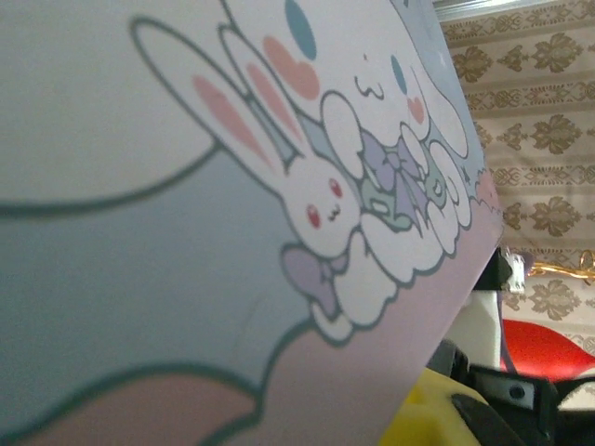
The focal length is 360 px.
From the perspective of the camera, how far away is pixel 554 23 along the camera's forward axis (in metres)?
0.621

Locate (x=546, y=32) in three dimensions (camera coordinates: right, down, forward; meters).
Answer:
(0.428, -0.333, 0.625)

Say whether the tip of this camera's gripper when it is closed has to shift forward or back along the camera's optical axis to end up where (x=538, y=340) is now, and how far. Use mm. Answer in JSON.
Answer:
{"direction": "forward", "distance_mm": 350}

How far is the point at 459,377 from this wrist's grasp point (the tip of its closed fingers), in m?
0.098

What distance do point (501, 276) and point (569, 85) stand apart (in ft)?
2.026

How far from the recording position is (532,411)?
0.469 feet

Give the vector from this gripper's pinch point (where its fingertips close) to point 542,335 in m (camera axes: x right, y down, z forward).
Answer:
(0.301, 0.106, 0.355)

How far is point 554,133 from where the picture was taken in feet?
2.018

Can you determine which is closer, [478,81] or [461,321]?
[461,321]

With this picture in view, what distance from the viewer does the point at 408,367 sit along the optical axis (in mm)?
65

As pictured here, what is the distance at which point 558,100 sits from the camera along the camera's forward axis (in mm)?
614

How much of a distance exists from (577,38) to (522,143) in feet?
0.623

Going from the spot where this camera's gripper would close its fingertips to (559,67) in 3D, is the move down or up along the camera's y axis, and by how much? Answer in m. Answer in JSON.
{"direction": "up", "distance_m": 0.303}

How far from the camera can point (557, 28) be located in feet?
2.031

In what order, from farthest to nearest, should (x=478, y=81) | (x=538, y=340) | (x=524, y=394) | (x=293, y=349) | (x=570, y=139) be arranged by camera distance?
(x=478, y=81) > (x=570, y=139) > (x=538, y=340) > (x=524, y=394) > (x=293, y=349)

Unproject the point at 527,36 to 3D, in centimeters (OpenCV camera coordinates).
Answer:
(40.3, -33.2, 63.6)

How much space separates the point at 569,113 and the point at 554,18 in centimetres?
17.1

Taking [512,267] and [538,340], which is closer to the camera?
[512,267]

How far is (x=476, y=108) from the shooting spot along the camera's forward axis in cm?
66.4

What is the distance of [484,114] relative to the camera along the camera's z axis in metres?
0.658

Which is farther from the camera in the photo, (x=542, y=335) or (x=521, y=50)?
(x=521, y=50)

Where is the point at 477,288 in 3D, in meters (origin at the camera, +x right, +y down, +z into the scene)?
(0.090, 0.033, 0.183)

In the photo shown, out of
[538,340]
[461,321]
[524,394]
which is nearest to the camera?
[524,394]

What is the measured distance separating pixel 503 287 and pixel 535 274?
53.6 centimetres

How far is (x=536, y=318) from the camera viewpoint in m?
0.612

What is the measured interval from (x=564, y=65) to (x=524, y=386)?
26.67 inches

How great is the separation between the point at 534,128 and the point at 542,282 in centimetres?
26.6
